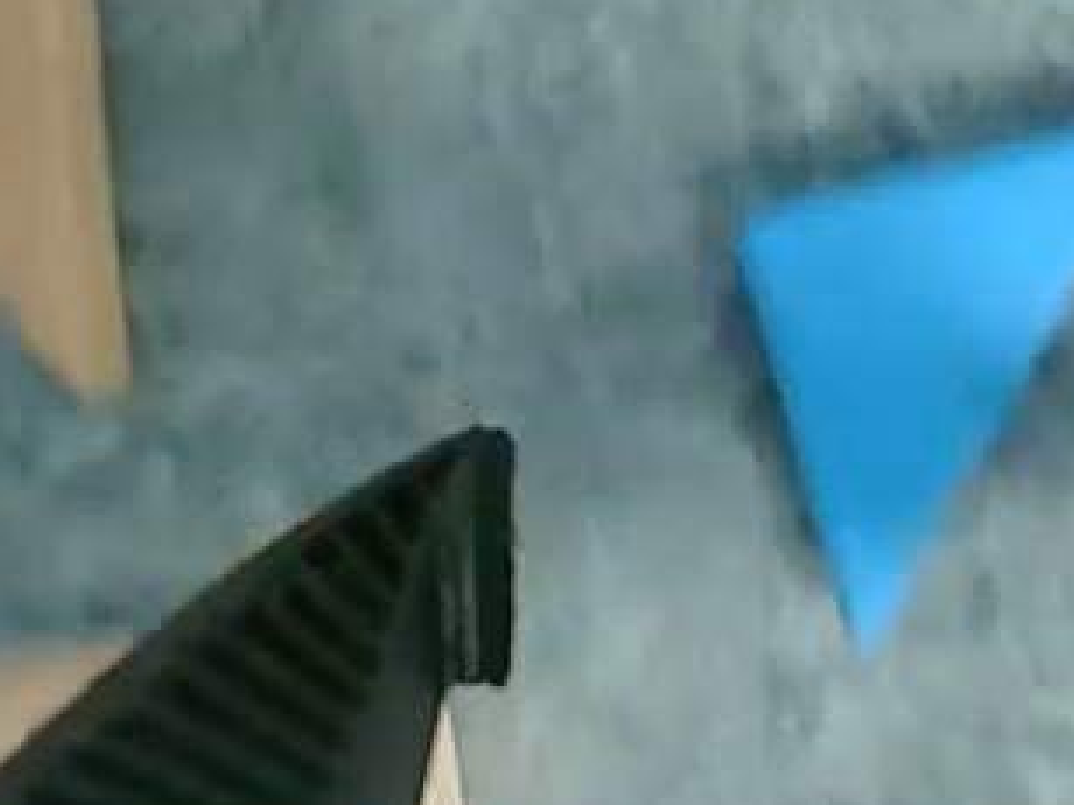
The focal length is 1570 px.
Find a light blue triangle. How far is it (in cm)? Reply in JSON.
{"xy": [935, 309], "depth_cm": 12.3}
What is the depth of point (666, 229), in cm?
13.5
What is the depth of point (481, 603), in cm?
11.3
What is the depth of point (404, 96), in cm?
13.7
